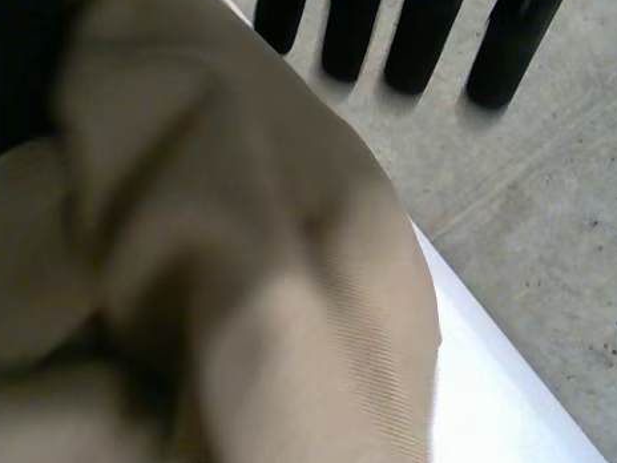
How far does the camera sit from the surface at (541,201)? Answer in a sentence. The surface at (541,201) sits 60.7 centimetres from the camera.
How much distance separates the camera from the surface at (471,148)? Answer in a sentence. From the viewpoint of this photo, the surface at (471,148) is 64.5 centimetres away.
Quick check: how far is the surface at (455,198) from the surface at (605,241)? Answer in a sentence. Measured point to point, the surface at (455,198) and the surface at (605,241) are 16.4 centimetres apart.
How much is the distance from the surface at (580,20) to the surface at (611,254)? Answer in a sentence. The distance separating the surface at (580,20) and the surface at (611,254) is roughly 26.8 centimetres.
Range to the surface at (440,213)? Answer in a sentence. Seen from the camera, the surface at (440,213) lies at a depth of 65.6 centimetres.
